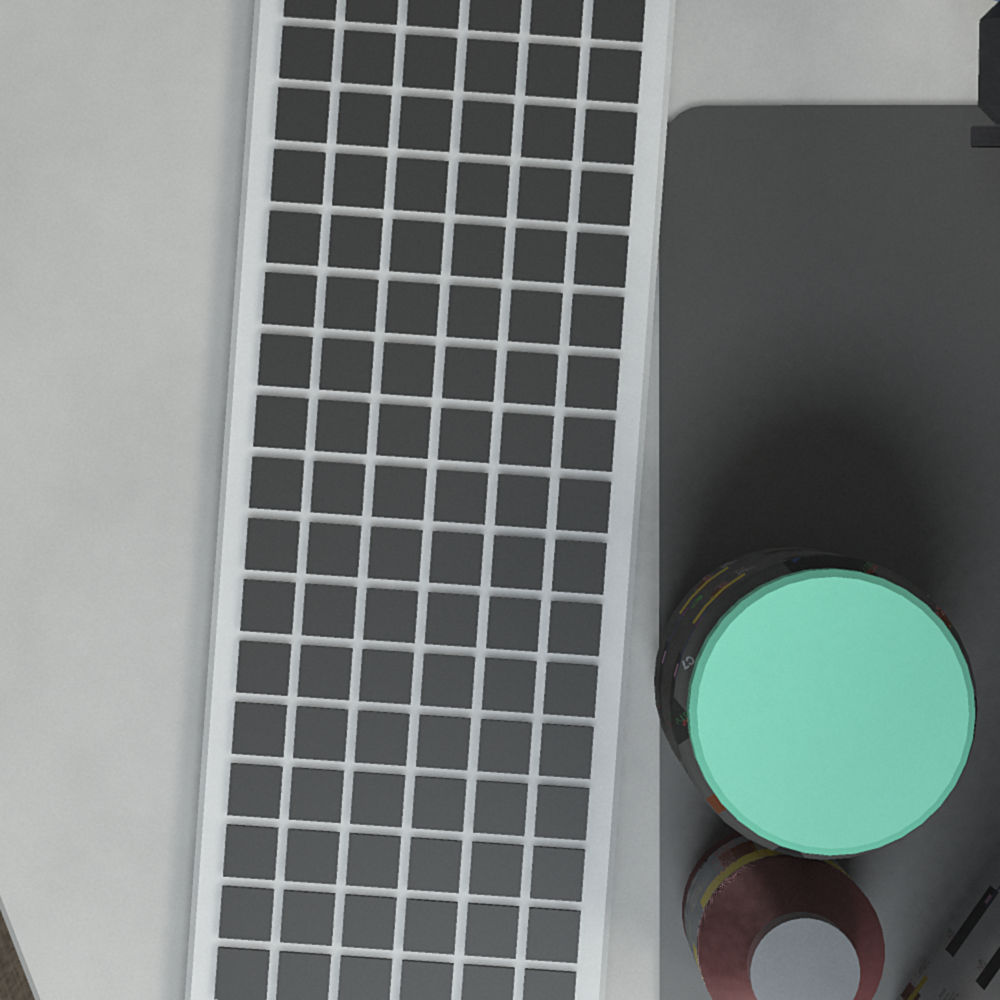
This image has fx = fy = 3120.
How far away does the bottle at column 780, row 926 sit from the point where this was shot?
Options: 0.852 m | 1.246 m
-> 0.852 m
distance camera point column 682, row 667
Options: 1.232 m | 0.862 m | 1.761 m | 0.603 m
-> 0.862 m
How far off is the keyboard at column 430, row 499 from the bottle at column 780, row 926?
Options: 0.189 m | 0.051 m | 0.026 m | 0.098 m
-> 0.189 m
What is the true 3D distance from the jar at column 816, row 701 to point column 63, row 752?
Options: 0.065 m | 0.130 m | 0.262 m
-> 0.262 m
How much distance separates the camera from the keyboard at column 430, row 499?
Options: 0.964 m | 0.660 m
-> 0.964 m
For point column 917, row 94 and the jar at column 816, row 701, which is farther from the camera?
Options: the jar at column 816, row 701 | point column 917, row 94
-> point column 917, row 94
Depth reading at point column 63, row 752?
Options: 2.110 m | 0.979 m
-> 0.979 m
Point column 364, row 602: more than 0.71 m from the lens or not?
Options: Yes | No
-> Yes
